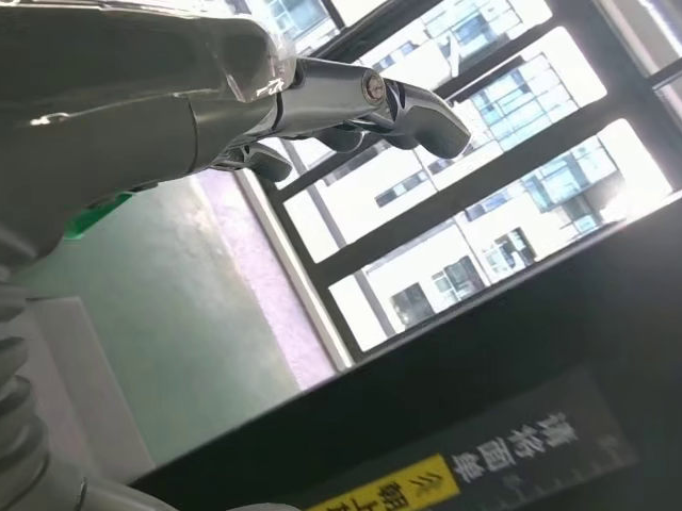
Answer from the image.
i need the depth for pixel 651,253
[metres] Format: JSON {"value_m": 0.215}
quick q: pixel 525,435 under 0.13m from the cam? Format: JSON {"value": false}
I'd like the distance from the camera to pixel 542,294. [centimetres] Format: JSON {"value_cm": 23.0}
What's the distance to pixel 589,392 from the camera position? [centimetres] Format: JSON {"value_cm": 22.2}
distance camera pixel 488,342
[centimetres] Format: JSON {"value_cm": 23.9}
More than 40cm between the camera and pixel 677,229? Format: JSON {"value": false}
